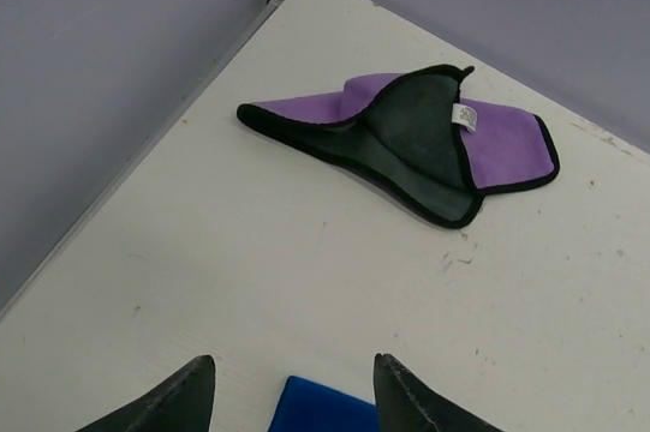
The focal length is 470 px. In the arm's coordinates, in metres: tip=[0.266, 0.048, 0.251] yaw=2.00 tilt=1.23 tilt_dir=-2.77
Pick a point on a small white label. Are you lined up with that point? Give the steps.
Small white label: at (464, 117)
Where the gripper would land if lowered straight down: (256, 426)
Gap right in the picture ≈ 0.202 m
Gap up in the picture ≈ 0.316 m
Picture right, in the arm's axes = (cos(yaw), sin(yaw)) = (cos(2.00), sin(2.00)) = (-0.416, 0.909)
Picture up, in the arm's axes = (-sin(yaw), cos(yaw)) = (-0.909, -0.416)
Move = gap right × picture right + gap up × picture up = 0.202 × (-0.416, 0.909) + 0.316 × (-0.909, -0.416) = (-0.371, 0.052) m
New position = tip + move = (0.266, 0.048) + (-0.371, 0.052) = (-0.105, 0.100) m
Distance to move = √((-0.371)² + 0.052²) = 0.375 m
Lined up (within 0.02 m)? 0.375 ≥ 0.02, so no
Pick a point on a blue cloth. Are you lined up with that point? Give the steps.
Blue cloth: at (315, 414)
Where the gripper would land if lowered straight down: (256, 426)
Gap right in the picture ≈ 0.046 m
Gap up in the picture ≈ 0.010 m
Picture right, in the arm's axes = (cos(yaw), sin(yaw)) = (cos(2.00), sin(2.00)) = (-0.416, 0.909)
Picture up, in the arm's axes = (-sin(yaw), cos(yaw)) = (-0.909, -0.416)
Move = gap right × picture right + gap up × picture up = 0.046 × (-0.416, 0.909) + 0.010 × (-0.909, -0.416) = (-0.028, 0.038) m
New position = tip + move = (0.266, 0.048) + (-0.028, 0.038) = (0.238, 0.086) m
Distance to move = √((-0.028)² + 0.038²) = 0.047 m
Lined up (within 0.02 m)? 0.047 ≥ 0.02, so no
